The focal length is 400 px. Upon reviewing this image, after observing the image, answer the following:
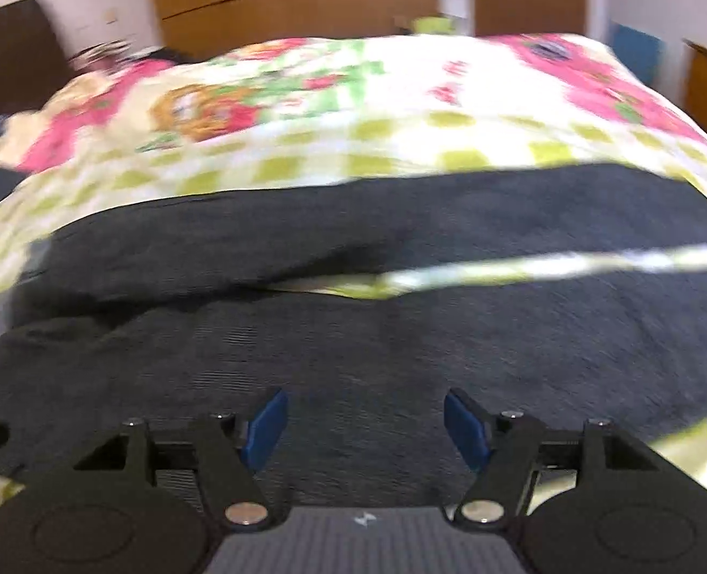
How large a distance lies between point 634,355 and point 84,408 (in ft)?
1.23

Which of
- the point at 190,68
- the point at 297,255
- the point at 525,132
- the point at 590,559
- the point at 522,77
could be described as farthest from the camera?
the point at 190,68

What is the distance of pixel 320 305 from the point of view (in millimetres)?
286

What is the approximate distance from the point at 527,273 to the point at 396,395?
0.14 m

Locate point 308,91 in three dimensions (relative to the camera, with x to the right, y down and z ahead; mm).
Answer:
(-79, -339, 640)

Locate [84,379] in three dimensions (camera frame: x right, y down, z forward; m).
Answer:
(-0.200, 0.066, 0.245)

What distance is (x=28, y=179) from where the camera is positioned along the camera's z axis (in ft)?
2.06

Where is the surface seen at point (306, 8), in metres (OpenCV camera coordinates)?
(-0.261, -1.478, 1.757)

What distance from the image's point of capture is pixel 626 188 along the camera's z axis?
12.67 inches

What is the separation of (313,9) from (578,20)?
5.815 feet

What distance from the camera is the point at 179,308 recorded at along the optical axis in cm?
29.6

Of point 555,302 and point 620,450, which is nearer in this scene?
point 620,450

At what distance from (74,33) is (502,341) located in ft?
6.65

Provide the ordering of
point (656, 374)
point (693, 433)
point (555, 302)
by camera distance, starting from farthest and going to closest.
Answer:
point (555, 302)
point (656, 374)
point (693, 433)

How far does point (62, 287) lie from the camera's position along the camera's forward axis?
0.994ft

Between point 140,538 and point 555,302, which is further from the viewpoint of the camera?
point 555,302

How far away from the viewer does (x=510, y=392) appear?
21.6 centimetres

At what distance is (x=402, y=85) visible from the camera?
0.62m

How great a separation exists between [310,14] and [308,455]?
2.21 m

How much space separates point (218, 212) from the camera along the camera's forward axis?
13.17 inches

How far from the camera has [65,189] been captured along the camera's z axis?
1.719 feet

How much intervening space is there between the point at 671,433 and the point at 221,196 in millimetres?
386

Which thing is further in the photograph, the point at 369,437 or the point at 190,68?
the point at 190,68
